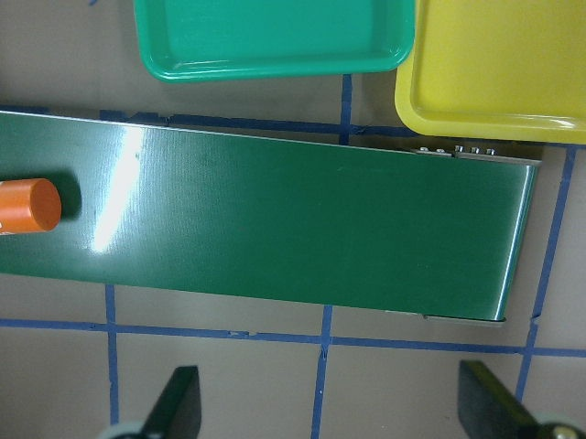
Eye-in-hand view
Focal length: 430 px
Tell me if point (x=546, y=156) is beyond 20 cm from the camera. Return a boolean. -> true
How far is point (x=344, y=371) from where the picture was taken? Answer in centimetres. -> approximately 49.8 cm
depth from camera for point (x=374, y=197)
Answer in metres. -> approximately 0.378 m
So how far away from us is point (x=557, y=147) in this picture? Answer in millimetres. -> approximately 437 mm
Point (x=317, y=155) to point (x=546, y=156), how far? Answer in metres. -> approximately 0.251 m
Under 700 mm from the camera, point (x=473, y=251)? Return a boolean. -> true
